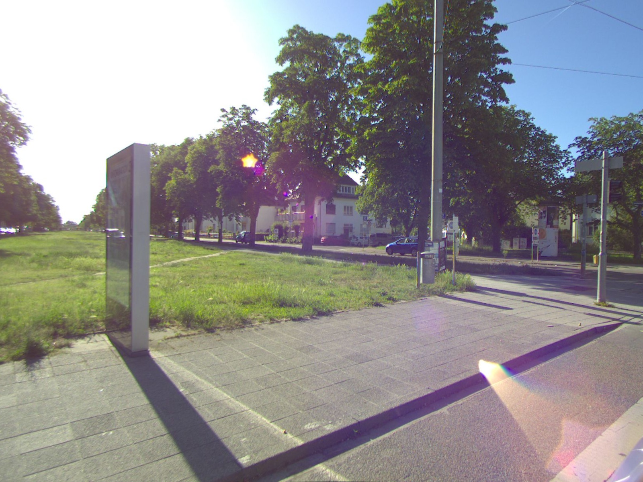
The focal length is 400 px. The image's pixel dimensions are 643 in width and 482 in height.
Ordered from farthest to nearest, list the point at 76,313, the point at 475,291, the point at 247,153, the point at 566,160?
the point at 247,153 → the point at 566,160 → the point at 475,291 → the point at 76,313

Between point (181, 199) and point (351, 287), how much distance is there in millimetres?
36865

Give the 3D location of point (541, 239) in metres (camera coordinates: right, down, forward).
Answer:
(14.21, -0.05, 25.16)

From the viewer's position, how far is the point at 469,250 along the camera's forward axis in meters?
33.8

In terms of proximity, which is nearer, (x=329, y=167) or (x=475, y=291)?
(x=475, y=291)

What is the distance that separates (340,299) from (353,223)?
182 feet

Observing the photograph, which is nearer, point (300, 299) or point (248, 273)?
point (300, 299)

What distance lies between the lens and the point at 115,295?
26.4 feet

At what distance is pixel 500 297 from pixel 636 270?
44.5 feet

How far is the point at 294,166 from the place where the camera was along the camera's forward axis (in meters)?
25.2

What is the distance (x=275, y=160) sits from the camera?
2492 centimetres

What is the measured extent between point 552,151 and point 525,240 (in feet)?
72.6

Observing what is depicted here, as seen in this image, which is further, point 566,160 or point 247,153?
point 247,153

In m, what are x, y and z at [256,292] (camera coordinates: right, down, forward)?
(-1.35, 1.03, 8.39)

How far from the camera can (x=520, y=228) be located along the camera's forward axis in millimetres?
52026

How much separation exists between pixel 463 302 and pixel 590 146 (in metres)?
25.5

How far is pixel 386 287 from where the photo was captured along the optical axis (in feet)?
33.2

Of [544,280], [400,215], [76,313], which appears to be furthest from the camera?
[400,215]

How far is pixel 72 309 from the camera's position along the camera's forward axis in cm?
663

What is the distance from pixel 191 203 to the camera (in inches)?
1696

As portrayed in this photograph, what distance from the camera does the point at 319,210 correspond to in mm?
59793

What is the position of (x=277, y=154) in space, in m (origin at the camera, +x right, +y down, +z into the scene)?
(-2.72, -5.22, 24.92)

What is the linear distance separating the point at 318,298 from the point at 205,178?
38981 mm
